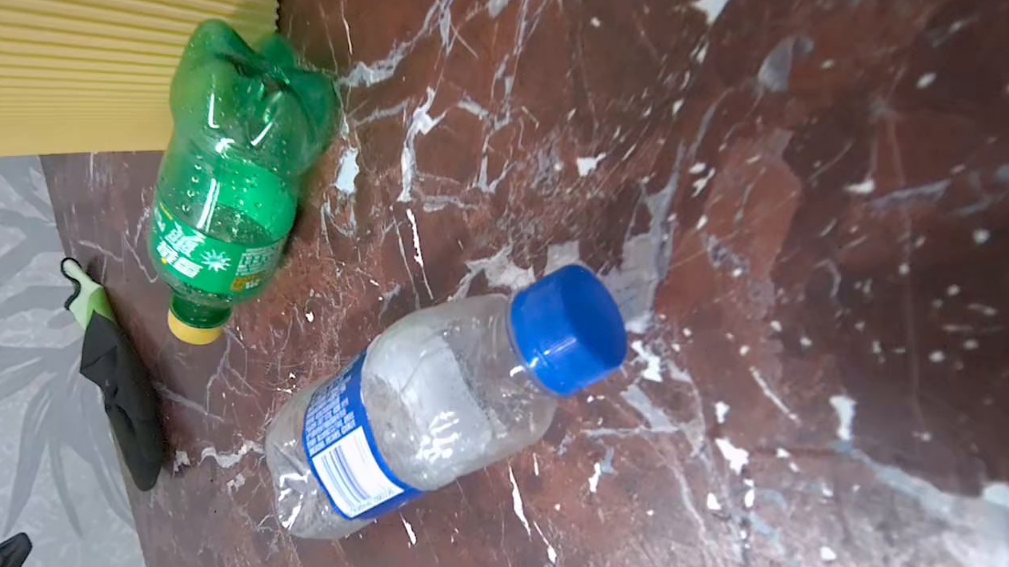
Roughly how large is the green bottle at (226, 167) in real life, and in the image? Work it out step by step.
Actual size ≈ 12.1 cm
Edges: (172, 293), (282, 38)
Apparent size = √((282 − 172)² + (293 − 38)²) = 278 px
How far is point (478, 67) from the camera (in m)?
0.18
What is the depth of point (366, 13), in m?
0.22
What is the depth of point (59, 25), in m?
0.20
